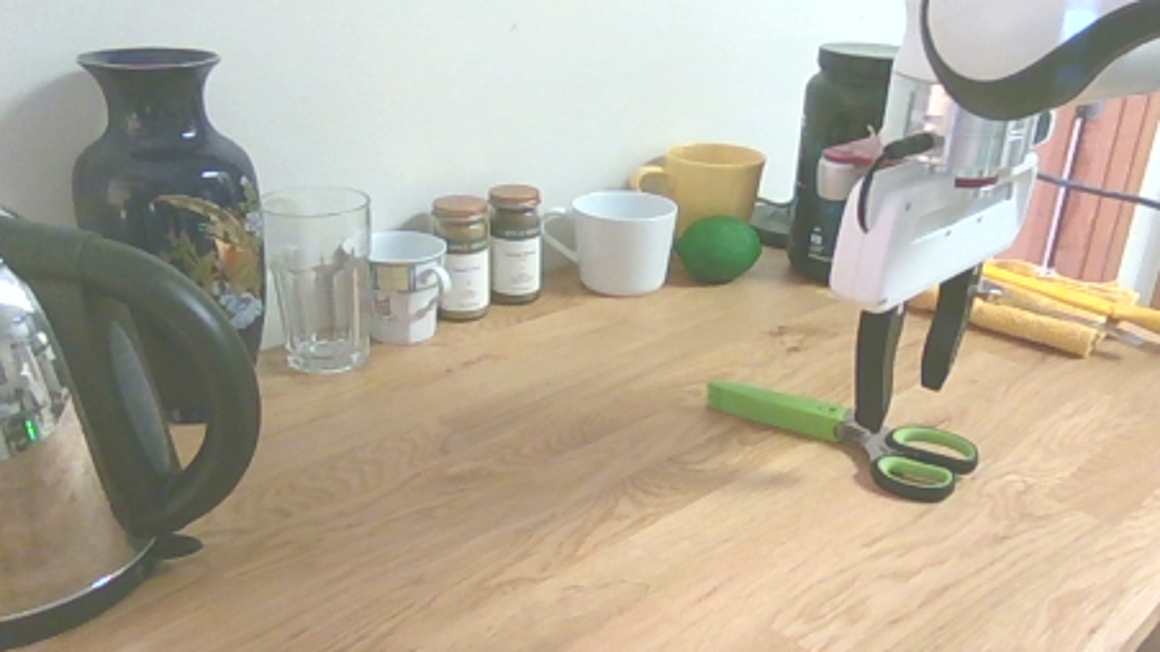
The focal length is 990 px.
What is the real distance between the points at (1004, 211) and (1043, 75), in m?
0.243
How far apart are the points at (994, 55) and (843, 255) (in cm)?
15.9
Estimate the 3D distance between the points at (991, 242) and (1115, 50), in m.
0.256
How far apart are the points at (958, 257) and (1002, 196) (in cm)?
6.4
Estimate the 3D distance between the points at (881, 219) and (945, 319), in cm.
17.0
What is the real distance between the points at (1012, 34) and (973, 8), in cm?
2.2
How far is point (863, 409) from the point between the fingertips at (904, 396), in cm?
4.8
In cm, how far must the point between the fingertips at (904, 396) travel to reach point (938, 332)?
5.4
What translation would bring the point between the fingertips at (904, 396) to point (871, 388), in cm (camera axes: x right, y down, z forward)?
-3.4, -0.7, -4.4
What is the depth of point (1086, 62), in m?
0.430
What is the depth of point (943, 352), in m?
0.709
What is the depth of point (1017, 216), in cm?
68.9
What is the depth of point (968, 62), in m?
0.457
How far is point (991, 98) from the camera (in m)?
0.464
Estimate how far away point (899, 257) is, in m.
0.577
